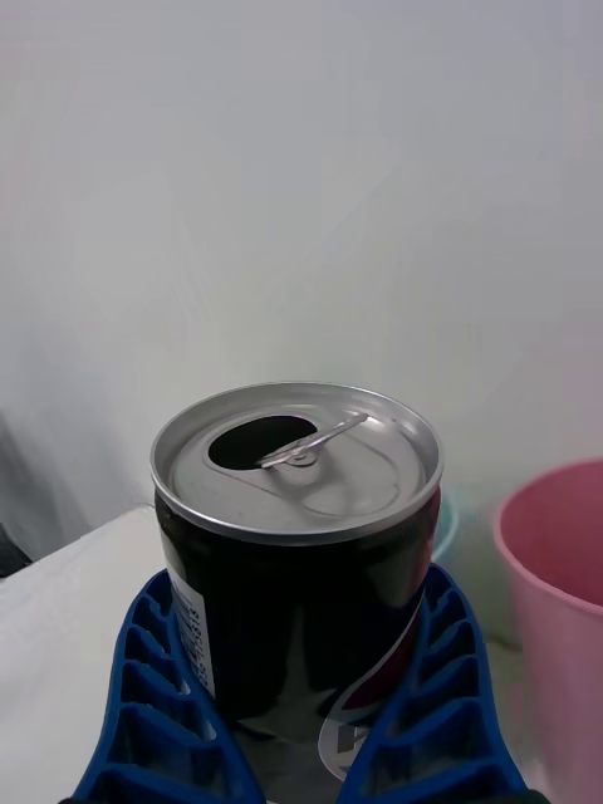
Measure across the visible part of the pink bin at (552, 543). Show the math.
True size ≈ 19.0 cm
Opposite edges: (548, 474), (548, 779)
Apparent size = 779 − 474 = 305 px
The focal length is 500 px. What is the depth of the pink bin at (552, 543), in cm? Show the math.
Distance from the camera = focal length × true size / apparent size = 500 × 19.0 / 305 = 31.1 cm
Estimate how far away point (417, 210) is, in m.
0.379
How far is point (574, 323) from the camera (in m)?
0.330
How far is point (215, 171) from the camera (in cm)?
51.8
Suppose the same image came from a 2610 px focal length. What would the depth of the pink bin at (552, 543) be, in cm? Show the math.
Distance from the camera = focal length × true size / apparent size = 2610 × 19.0 / 305 = 162.6 cm
